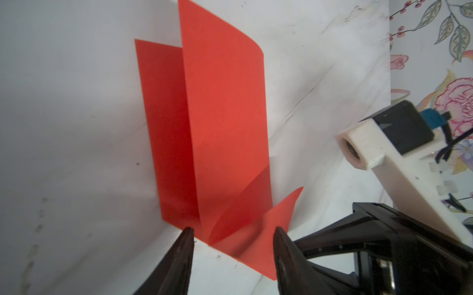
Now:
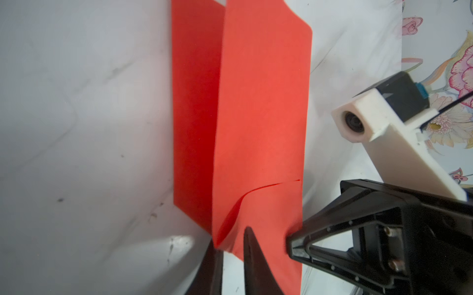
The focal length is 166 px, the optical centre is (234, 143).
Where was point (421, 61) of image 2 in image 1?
[408, 92]
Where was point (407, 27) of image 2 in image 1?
[395, 62]
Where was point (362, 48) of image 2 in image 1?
[350, 79]
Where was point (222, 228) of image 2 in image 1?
moved
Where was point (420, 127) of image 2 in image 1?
moved
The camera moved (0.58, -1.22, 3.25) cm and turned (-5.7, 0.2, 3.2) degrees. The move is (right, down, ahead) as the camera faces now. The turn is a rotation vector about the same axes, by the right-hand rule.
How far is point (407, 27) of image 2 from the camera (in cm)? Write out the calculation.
Match in image 1: (395, 62)
Lens distortion: small, but non-square pixels can throw off triangulation
Depth ≈ 48.7 cm
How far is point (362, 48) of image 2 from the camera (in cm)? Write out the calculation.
Match in image 1: (350, 79)
Lens distortion: small, but non-square pixels can throw off triangulation
Depth ≈ 25.1 cm
